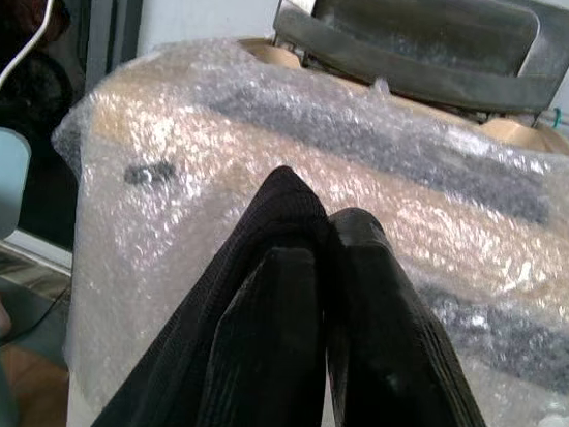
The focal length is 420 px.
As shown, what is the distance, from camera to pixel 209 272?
0.076 metres

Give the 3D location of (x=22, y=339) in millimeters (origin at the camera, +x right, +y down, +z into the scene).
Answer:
(-629, 302, 1006)

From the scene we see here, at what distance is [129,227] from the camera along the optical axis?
0.388m

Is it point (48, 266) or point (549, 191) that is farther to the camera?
point (48, 266)

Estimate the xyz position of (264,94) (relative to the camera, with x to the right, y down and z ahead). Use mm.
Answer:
(-18, -106, 371)

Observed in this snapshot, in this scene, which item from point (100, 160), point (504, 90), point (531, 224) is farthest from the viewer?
point (504, 90)

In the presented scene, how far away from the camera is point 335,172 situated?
1.080ft

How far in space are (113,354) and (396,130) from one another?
34.6 cm

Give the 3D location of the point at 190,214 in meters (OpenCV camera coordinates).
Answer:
(-0.081, 0.001, 0.363)

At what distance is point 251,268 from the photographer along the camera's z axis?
7.5 cm

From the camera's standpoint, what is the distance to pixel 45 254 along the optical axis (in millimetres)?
1168

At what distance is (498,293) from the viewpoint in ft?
1.046

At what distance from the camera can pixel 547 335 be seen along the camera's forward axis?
0.320 metres

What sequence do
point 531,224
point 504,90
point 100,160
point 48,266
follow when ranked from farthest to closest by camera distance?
point 48,266 → point 504,90 → point 100,160 → point 531,224

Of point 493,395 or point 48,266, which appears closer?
point 493,395

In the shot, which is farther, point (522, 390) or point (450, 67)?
point (450, 67)

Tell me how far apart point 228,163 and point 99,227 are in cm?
15.6

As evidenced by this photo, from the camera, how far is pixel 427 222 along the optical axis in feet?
1.046

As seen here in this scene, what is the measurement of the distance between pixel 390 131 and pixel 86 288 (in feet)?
1.118

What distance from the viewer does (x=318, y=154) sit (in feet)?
1.096

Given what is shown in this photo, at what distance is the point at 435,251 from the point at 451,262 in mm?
14

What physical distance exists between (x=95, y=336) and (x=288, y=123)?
294 millimetres

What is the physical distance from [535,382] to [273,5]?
758mm
